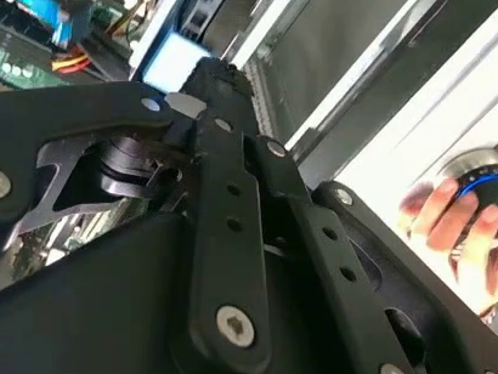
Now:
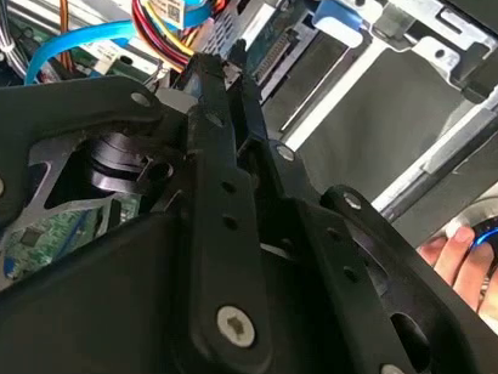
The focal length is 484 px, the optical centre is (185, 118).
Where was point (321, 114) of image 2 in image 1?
out of view
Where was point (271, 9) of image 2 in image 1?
out of view
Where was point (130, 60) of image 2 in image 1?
out of view
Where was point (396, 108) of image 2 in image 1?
[368, 18]
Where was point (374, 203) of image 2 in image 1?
[339, 85]
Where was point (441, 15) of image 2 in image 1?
out of view
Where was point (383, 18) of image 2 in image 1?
out of view
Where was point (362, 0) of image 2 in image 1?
out of view
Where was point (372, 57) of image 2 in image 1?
out of view
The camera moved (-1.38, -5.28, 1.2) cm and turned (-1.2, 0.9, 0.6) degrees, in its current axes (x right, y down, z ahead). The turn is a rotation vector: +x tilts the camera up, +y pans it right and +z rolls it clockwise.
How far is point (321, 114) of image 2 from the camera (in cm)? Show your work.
Same point in image 1: out of view, so can't triangulate
Depth ≈ 18.3 cm
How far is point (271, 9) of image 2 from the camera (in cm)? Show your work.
Same point in image 1: out of view, so can't triangulate
Depth ≈ 16.8 cm
